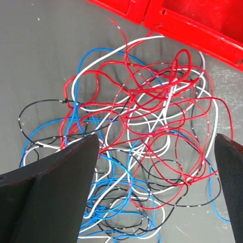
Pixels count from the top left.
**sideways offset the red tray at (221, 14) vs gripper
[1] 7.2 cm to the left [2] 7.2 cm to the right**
[2]

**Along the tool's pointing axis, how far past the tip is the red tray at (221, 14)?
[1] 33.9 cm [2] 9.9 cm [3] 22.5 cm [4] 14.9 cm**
[4]

